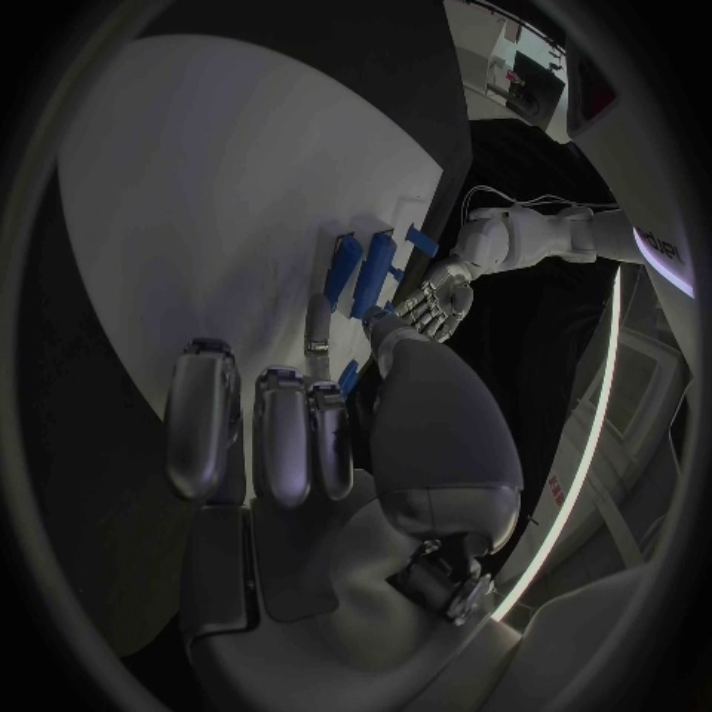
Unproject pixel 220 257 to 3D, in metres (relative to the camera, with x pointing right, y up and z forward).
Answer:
(-0.053, 0.033, 0.069)

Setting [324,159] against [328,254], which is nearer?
[324,159]

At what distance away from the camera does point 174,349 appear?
68 mm

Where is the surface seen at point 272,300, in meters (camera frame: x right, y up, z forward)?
(-0.046, 0.026, 0.112)

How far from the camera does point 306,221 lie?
0.10 meters

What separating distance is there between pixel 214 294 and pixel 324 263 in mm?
79

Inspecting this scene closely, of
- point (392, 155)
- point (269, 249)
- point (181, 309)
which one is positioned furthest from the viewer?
point (392, 155)

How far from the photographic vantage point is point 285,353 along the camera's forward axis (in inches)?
6.14

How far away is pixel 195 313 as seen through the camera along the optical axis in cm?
7.0

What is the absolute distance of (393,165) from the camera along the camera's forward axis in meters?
0.14

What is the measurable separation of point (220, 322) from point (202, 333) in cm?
1.0

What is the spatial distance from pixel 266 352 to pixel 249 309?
3.8 centimetres

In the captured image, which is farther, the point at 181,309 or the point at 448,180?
the point at 448,180

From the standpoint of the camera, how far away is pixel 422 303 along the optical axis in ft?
1.24

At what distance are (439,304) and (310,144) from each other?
359 mm

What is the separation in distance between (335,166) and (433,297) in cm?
33.5

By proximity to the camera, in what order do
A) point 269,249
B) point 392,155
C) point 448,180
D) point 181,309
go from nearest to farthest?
1. point 181,309
2. point 269,249
3. point 392,155
4. point 448,180

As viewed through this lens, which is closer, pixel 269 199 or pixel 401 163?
pixel 269 199

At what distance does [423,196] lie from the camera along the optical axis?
9.43 inches

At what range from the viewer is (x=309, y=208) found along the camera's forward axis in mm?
96

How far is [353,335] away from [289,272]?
18.4 centimetres

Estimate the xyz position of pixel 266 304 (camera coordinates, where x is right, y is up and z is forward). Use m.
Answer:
(-0.048, 0.024, 0.109)

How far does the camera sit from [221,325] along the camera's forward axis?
3.43 inches
